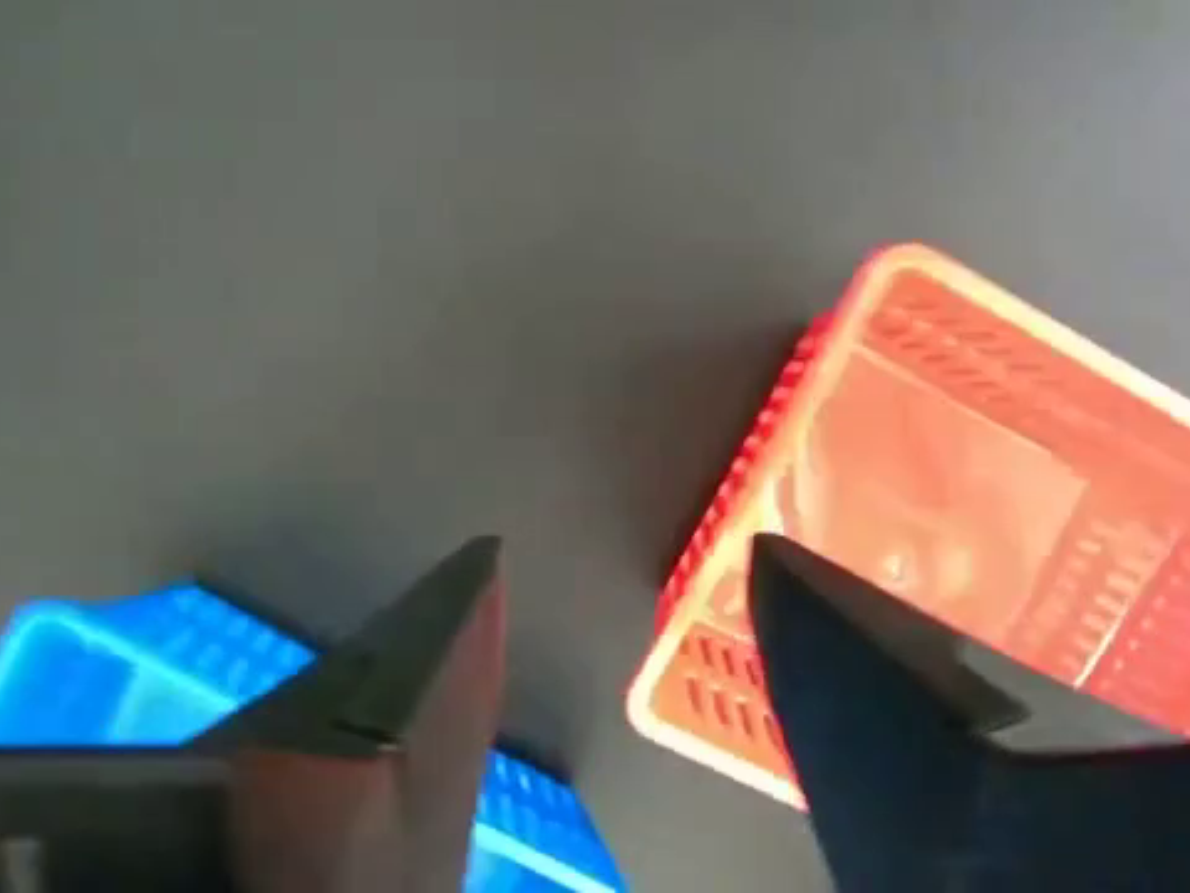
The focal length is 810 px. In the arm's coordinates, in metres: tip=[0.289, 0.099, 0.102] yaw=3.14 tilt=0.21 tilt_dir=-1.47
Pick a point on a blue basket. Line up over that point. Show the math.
Blue basket: pixel (55, 703)
Where the gripper would land: (623, 448)
Error right in the image ≈ -0.127 m
Error up in the image ≈ -0.048 m
Image right, in the arm's axes = (cos(yaw), sin(yaw)) = (cos(3.14), sin(3.14)) = (-1.000, 0.002)
Image up, in the arm's axes = (-sin(yaw), cos(yaw)) = (-0.002, -1.000)
Move = error right * image right + error up * image up = -0.127 * (-1.000, 0.002) + (-0.048) * (-0.002, -1.000) = (0.127, 0.048) m
Target = tip + move = (0.289, 0.099) + (0.127, 0.048) = (0.416, 0.147) m
Distance to move = sqrt(0.127^2 + 0.048^2) = 0.136 m
Lined up to begin with (within 0.02 m)? 0.136 >= 0.02, so no
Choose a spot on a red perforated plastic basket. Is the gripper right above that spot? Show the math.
Red perforated plastic basket: pixel (968, 455)
Where the gripper would land: (623, 448)
Error right in the image ≈ 0.094 m
Error up in the image ≈ -0.002 m
Image right, in the arm's axes = (cos(yaw), sin(yaw)) = (cos(3.14), sin(3.14)) = (-1.000, 0.002)
Image up, in the arm's axes = (-sin(yaw), cos(yaw)) = (-0.002, -1.000)
Move = error right * image right + error up * image up = 0.094 * (-1.000, 0.002) + (-0.002) * (-0.002, -1.000) = (-0.094, 0.002) m
Target = tip + move = (0.289, 0.099) + (-0.094, 0.002) = (0.195, 0.101) m
Distance to move = sqrt((-0.094)^2 + 0.002^2) = 0.094 m
Lined up (within 0.02 m)? 0.094 >= 0.02, so no
